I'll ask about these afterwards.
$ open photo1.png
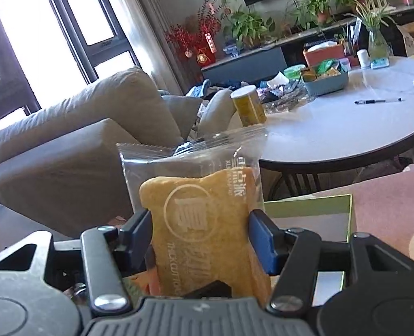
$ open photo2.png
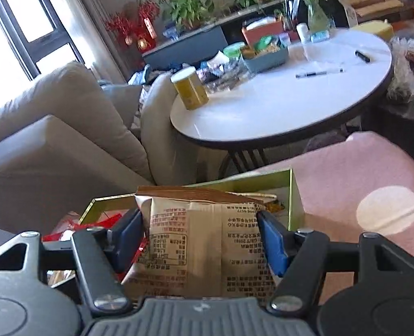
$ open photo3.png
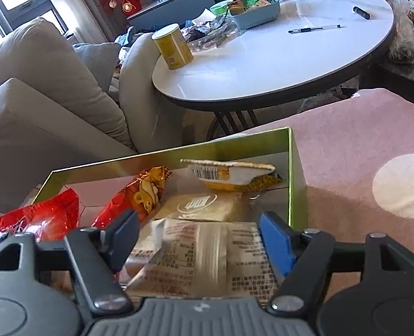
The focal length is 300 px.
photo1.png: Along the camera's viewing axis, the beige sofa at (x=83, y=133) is 0.55 m out.
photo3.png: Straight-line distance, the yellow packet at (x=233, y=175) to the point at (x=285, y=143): 0.05 m.
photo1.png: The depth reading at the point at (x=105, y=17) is 2.06 m.
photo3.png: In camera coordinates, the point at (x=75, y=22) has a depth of 1.85 m.
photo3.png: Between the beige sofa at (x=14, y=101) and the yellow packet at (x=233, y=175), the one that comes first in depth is the yellow packet.
